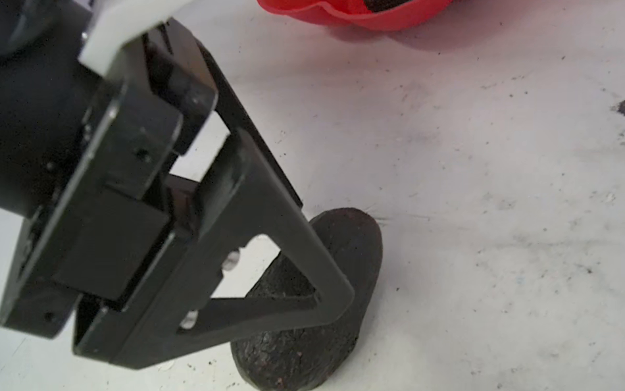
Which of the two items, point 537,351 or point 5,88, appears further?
point 537,351

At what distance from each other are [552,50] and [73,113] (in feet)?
0.857

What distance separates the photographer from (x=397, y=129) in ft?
0.934

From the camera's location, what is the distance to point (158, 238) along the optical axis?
107mm

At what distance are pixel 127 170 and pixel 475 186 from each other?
0.627 ft

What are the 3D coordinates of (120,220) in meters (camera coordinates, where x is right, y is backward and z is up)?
(-0.044, -0.101, -0.006)

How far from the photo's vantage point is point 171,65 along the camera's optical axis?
12.0cm

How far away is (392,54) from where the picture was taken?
326 mm

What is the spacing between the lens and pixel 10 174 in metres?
0.106

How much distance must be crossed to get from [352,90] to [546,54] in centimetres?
11.8

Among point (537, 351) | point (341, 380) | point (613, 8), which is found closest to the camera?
point (537, 351)

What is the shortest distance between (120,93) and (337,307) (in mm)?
100

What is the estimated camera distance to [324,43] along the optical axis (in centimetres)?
36.6

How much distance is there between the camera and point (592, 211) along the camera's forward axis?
8.22 inches

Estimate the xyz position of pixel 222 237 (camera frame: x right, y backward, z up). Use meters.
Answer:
(-0.023, -0.110, -0.010)

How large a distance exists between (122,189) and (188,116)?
3.1 centimetres

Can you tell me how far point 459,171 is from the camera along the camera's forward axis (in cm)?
24.9

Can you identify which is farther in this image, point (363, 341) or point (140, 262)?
point (363, 341)

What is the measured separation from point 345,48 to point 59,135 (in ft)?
0.897

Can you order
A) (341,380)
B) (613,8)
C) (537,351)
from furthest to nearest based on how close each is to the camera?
(613,8), (341,380), (537,351)

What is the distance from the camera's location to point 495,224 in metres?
0.223

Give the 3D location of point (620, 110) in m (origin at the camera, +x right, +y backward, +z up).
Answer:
(0.153, -0.233, 0.038)

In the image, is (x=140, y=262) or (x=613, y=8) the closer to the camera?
(x=140, y=262)
